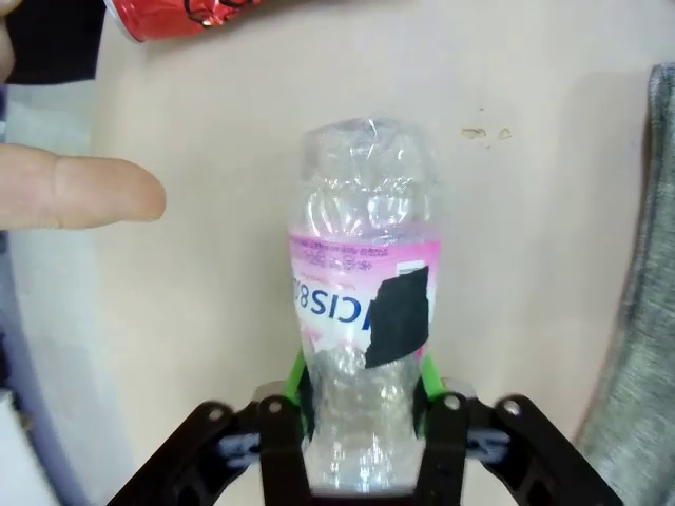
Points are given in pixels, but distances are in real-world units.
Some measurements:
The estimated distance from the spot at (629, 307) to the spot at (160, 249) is 9.3 in.
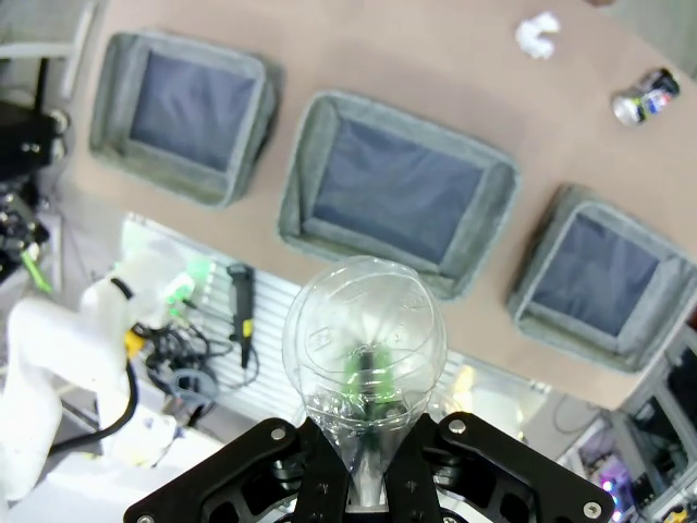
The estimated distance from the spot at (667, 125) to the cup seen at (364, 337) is 25.2 in.
